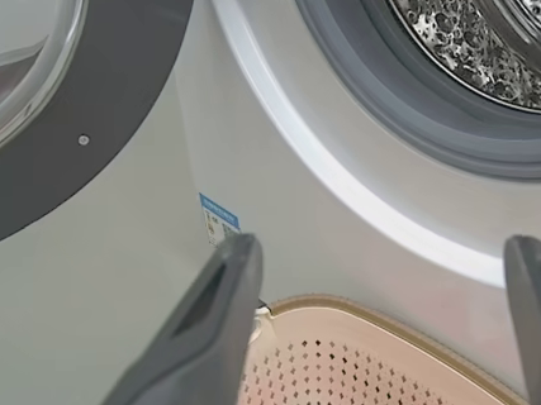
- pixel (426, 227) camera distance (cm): 45.1
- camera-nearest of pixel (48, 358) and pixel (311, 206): pixel (311, 206)
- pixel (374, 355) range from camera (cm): 51.1
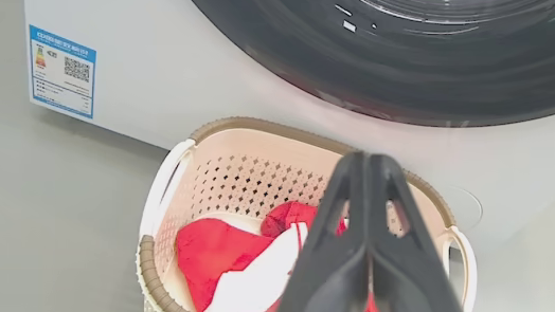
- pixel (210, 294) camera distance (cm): 48.3
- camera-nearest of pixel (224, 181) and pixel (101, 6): pixel (101, 6)
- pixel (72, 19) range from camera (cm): 48.7
